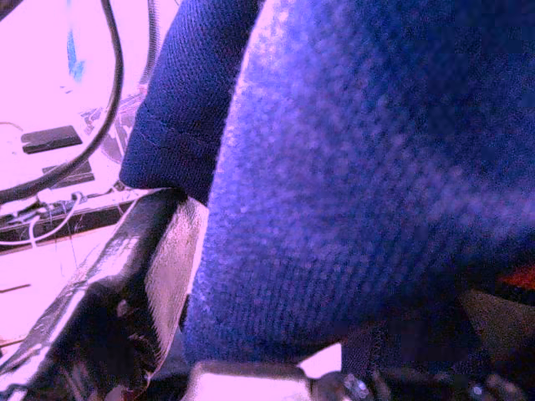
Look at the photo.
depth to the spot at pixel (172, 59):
6.8 cm
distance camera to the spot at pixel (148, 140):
7.2 cm
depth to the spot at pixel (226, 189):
5.8 cm
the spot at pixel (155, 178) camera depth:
7.5 cm
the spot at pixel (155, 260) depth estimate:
6.3 cm
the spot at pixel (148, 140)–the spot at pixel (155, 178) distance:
0.9 cm
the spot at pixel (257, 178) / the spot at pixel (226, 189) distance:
0.6 cm
